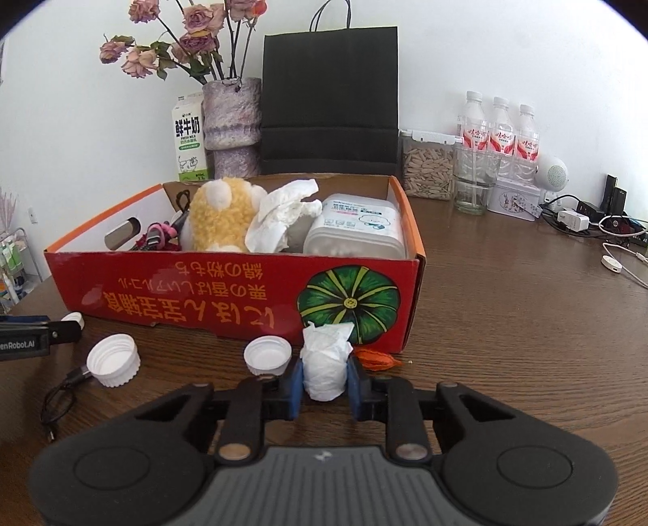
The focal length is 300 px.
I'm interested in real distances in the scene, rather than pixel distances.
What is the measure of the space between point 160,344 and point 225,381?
0.070 m

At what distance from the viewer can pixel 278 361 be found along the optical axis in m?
0.179

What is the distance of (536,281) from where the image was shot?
0.275 m

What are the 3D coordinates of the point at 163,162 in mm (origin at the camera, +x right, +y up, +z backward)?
(-449, 361, -696)

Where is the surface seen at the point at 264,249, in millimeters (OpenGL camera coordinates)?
(-35, 25, -173)

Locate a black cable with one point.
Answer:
(61, 397)

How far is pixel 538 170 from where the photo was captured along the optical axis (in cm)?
48.2

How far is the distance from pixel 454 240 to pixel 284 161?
0.349 metres

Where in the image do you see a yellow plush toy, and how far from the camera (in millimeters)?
(221, 215), 193 millimeters

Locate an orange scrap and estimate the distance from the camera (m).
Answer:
(377, 358), 0.180 m

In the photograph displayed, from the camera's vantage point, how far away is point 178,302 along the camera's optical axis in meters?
0.193

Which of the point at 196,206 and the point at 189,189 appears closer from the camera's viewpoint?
the point at 196,206

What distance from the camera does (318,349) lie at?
0.138 metres

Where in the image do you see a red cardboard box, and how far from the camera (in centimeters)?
(227, 291), 18.1 centimeters

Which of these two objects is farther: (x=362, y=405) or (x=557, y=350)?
(x=557, y=350)

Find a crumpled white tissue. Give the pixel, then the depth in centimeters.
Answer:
(326, 364), 13.3 centimeters

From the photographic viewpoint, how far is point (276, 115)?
19.29 inches

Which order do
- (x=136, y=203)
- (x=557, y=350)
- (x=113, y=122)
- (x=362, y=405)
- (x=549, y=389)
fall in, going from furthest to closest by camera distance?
(x=113, y=122) > (x=136, y=203) > (x=557, y=350) > (x=549, y=389) > (x=362, y=405)

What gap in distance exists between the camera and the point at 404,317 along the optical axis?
6.88 inches

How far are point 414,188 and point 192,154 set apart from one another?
0.479 m

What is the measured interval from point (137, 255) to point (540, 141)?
0.743 meters

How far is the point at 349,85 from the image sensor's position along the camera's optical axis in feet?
1.432
